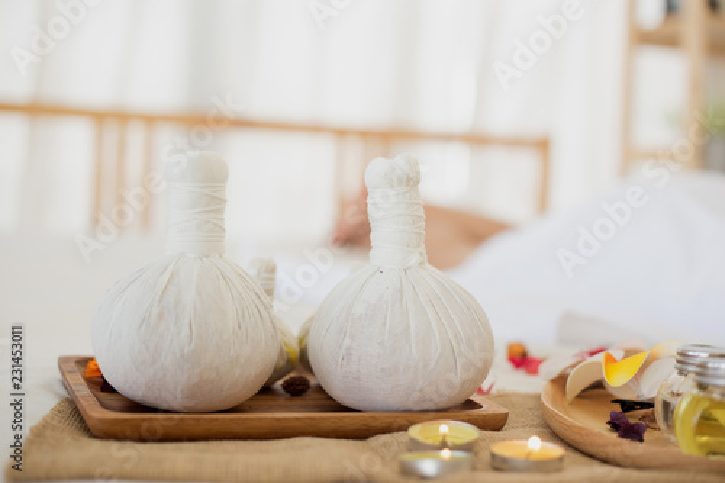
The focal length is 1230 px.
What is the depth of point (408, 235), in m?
0.74
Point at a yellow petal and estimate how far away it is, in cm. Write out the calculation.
Pixel: (622, 367)
Endpoints: (605, 374), (648, 354)
Apparent size = √((648 − 605)² + (374 − 354)²) = 47 px
Real size ≈ 3.0 cm
Distance from the camera = focal length × real size ÷ apparent size = 1230 × 3.0 ÷ 47 = 78.5 cm
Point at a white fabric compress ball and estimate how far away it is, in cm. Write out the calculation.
Pixel: (189, 309)
Endpoints: (177, 411), (203, 153)
Apparent size = √((203 − 177)² + (411 − 153)²) = 259 px
Real size ≈ 14.7 cm
Distance from the camera = focal length × real size ÷ apparent size = 1230 × 14.7 ÷ 259 = 69.8 cm
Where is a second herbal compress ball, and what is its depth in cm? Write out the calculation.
Pixel: (400, 315)
Endpoints: (392, 161), (403, 408)
Apparent size = √((403 − 392)² + (408 − 161)²) = 247 px
Real size ≈ 14.4 cm
Distance from the camera = focal length × real size ÷ apparent size = 1230 × 14.4 ÷ 247 = 71.7 cm
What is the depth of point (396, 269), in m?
0.74
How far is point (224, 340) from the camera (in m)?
0.69
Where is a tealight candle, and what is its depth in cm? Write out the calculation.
Pixel: (527, 456)
Endpoints: (492, 456), (563, 456)
Apparent size = 563 − 492 = 71 px
Real size ≈ 3.7 cm
Distance from the camera = focal length × real size ÷ apparent size = 1230 × 3.7 ÷ 71 = 64.1 cm
